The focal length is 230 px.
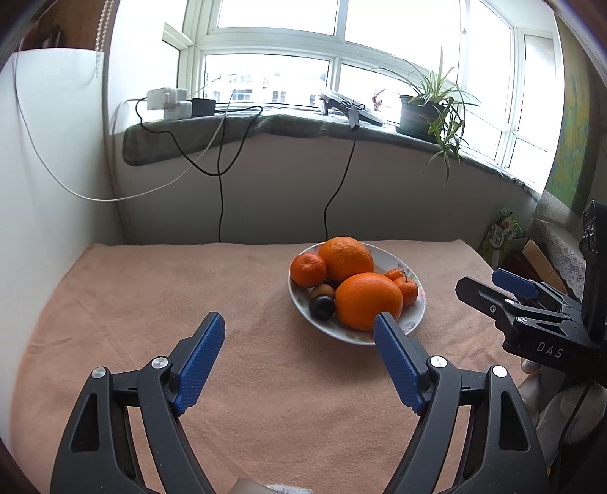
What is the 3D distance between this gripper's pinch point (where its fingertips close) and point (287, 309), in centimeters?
15.0

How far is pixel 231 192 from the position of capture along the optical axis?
455 mm

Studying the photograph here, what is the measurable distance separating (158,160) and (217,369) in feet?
1.345

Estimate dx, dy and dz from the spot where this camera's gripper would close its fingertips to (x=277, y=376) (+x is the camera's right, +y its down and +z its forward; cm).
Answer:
(-2.1, 8.7, 7.5)

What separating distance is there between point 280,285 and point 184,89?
0.452 m

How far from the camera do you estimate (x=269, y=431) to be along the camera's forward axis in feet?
0.514

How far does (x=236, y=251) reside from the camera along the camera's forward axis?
1.168 feet

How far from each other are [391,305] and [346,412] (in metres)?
0.115

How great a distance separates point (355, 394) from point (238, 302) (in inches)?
6.75

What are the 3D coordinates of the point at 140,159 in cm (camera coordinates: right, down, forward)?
(-32.6, -19.2, 37.1)

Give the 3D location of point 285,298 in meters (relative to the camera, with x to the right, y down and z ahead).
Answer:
(-0.018, 0.058, 0.290)

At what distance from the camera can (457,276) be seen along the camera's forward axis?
1.169 feet

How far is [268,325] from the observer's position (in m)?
0.254

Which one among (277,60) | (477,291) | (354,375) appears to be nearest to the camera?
(477,291)

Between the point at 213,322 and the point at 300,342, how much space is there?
161mm

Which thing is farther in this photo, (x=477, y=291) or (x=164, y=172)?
(x=164, y=172)

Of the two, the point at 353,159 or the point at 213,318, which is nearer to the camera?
the point at 213,318

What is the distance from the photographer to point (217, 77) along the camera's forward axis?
882mm

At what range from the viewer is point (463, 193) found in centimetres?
56.7

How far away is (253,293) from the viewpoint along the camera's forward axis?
0.290 m

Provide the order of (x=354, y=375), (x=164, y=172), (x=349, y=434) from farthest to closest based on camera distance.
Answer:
(x=164, y=172) → (x=354, y=375) → (x=349, y=434)

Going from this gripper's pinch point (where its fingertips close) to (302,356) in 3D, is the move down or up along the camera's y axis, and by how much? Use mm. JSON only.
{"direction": "down", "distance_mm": 73}

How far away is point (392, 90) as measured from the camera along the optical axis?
102.1 centimetres

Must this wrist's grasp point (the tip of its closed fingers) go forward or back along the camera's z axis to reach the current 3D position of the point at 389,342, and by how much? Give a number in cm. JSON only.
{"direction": "back", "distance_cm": 3.8}

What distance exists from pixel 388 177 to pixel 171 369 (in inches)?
21.58

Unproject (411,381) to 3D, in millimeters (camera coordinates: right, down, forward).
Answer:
(40, 46, 68)

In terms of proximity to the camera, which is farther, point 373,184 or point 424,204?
point 424,204
